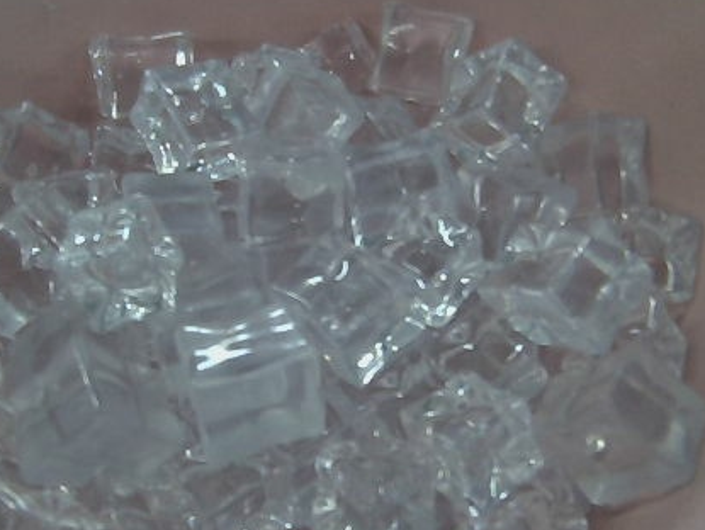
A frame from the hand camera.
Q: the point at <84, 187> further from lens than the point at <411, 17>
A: nope
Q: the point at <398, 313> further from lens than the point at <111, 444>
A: yep
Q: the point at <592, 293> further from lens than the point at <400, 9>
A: nope
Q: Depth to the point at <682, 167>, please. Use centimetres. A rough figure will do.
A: about 19cm
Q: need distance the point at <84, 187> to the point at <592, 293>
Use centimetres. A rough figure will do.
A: about 11cm
